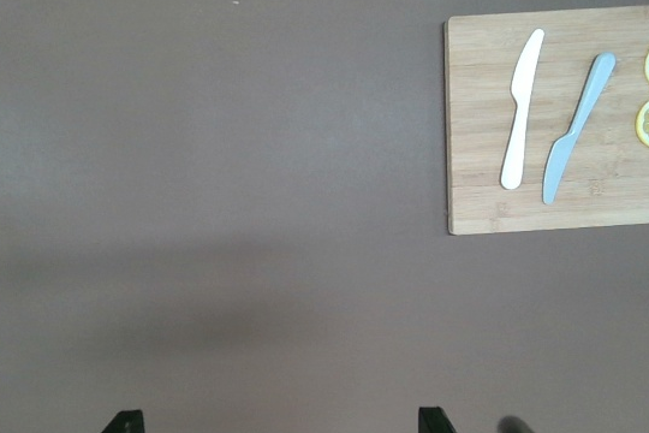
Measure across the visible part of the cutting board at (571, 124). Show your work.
True size ≈ 23.5 cm
Edge pixels: (565, 11), (577, 226)
Size in the image = √((577 − 565)² + (226 − 11)²) = 215 px
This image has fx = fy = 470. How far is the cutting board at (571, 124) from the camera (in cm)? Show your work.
Distance = focal length × true size ÷ size in the image = 470 × 23.5 ÷ 215 = 51.4 cm
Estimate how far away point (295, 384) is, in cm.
56.5
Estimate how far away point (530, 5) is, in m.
0.509
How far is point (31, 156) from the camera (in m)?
0.520
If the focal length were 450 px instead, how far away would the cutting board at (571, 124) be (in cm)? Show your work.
Distance = focal length × true size ÷ size in the image = 450 × 23.5 ÷ 215 = 49.2 cm
